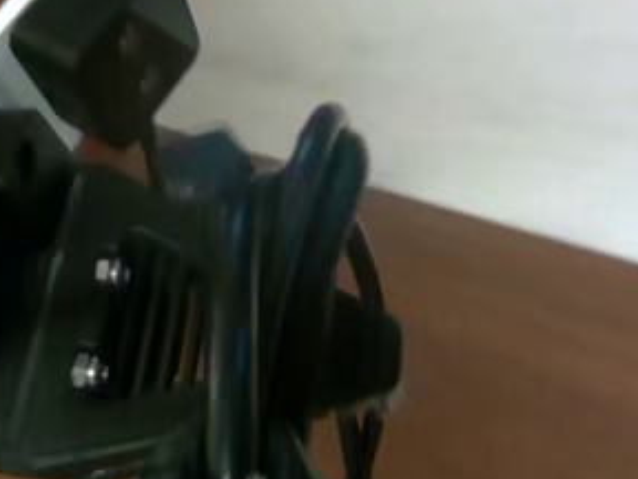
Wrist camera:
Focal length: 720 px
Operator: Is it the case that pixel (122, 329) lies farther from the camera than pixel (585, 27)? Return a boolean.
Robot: False
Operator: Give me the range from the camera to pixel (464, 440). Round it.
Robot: Close to 0.55 m.
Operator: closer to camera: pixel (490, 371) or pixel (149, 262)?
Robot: Pixel (149, 262), I think.
